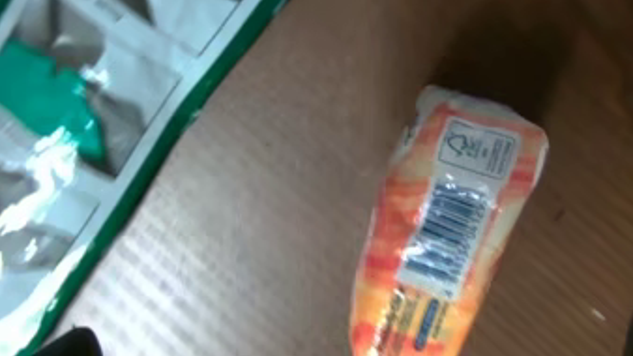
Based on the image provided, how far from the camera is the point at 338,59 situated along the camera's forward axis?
0.193 metres

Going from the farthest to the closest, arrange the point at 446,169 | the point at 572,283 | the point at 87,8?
the point at 572,283, the point at 87,8, the point at 446,169

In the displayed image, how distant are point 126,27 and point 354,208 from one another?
9.1 cm

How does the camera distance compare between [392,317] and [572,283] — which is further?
[572,283]

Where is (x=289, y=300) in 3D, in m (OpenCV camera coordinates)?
(-0.009, 0.042, 0.211)

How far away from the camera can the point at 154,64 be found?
18.5cm

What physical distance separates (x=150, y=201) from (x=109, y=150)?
0.025 m

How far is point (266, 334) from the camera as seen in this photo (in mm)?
214

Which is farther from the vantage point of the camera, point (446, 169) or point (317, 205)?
point (317, 205)

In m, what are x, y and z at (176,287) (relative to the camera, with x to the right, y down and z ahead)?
(-0.047, 0.037, 0.213)

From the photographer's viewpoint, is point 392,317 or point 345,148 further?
point 345,148

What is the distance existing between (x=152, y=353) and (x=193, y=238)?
0.147 feet

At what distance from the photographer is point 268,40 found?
0.194m

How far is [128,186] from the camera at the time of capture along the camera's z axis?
19.4 cm

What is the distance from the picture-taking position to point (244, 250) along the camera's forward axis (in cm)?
20.8

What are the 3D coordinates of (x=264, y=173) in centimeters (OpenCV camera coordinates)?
(-1.7, -0.2, 20.3)

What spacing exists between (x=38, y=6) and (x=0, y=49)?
0.018m

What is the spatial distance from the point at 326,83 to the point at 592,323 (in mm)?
122

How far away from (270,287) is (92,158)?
2.81 inches

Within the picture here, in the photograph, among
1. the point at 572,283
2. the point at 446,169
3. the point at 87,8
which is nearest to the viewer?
the point at 446,169

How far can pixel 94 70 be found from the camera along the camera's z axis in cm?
18.5

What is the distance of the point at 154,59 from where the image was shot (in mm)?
184

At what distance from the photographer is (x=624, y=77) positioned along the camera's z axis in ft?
0.615
